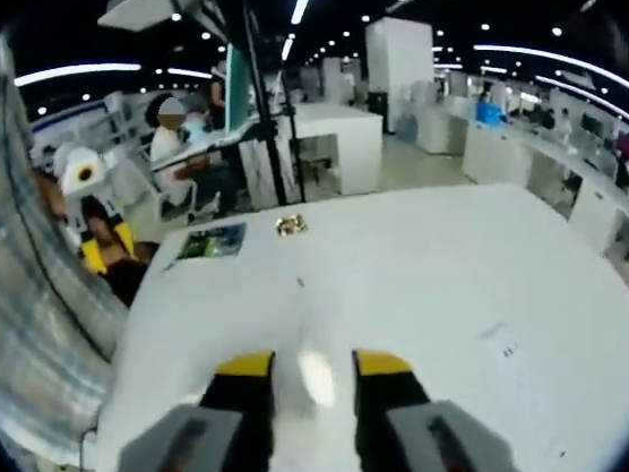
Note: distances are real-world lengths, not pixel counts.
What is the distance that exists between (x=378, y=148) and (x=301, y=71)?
3.849 metres

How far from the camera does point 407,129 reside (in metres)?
3.448

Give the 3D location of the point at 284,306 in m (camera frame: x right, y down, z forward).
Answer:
(-0.043, 0.101, 0.330)

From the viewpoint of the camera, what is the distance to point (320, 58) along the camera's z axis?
13.619 feet

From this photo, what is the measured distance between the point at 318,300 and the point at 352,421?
17.9 cm

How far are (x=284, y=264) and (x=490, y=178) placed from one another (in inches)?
98.19

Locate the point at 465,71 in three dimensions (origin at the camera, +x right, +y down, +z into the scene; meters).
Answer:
(3.215, -3.571, 3.372)

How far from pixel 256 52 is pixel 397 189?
1.876m

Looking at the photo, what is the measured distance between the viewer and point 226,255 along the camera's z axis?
1.451ft

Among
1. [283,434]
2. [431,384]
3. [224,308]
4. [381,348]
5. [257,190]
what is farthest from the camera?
[257,190]

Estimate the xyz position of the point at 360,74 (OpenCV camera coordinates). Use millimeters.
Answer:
(1021, -3648, 4353)

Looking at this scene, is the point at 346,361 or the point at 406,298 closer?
the point at 346,361

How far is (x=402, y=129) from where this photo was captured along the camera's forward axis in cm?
353.8

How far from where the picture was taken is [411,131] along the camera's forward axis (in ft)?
11.125

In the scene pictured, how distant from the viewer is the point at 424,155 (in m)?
2.965

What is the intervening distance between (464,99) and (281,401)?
10.667 feet

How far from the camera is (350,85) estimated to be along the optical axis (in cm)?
450.7

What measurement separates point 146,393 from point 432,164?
322.1 centimetres

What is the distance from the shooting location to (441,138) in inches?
111.40

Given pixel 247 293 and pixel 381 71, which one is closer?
pixel 247 293

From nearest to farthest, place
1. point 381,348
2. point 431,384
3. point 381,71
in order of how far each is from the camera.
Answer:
point 431,384
point 381,348
point 381,71

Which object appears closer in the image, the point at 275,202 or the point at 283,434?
the point at 283,434

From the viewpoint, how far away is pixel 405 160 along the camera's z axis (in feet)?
9.298
